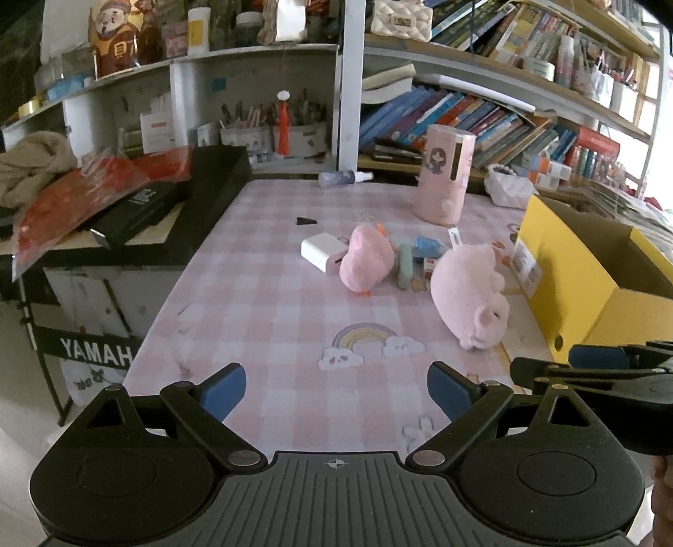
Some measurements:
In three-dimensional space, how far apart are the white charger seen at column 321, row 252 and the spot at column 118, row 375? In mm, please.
About 825 mm
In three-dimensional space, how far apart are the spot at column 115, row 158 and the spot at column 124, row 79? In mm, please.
About 292 mm
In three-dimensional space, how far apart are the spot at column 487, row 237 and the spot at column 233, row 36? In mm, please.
About 736 mm
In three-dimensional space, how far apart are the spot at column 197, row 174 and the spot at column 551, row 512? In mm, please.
About 649 mm
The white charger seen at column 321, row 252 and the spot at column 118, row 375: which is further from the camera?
The spot at column 118, row 375
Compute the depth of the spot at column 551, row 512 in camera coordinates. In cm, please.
About 3.6 cm
